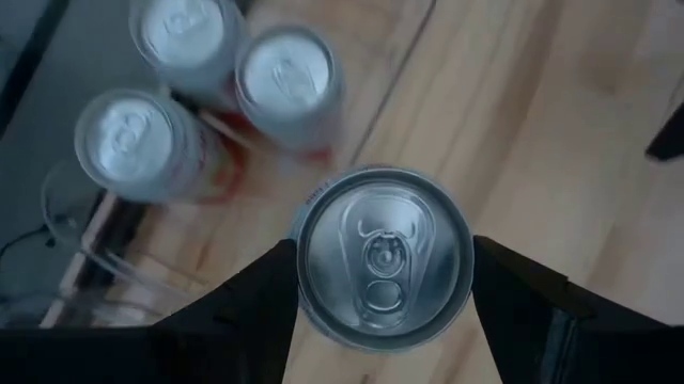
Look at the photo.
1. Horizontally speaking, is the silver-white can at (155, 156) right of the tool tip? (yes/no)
No.
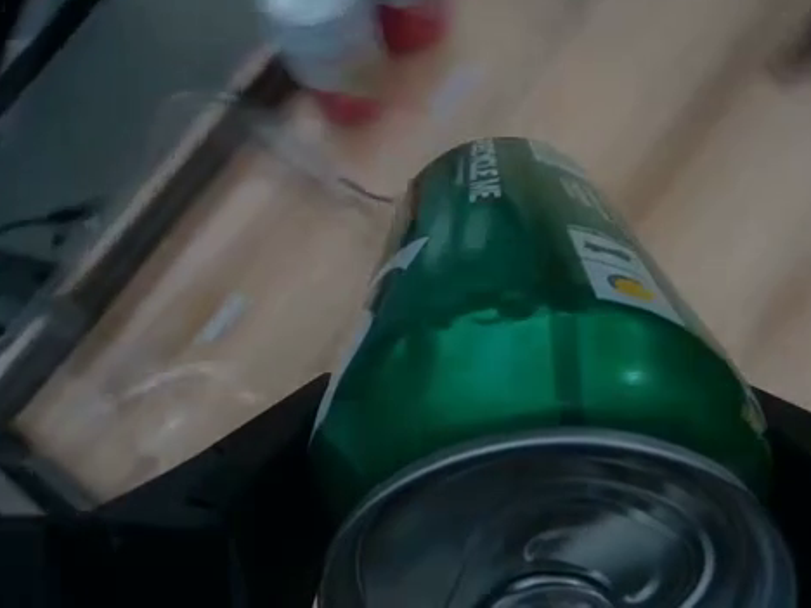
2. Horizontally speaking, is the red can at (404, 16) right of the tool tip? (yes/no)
No.
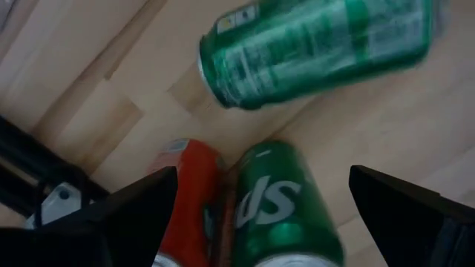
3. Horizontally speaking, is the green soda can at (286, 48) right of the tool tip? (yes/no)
Yes.
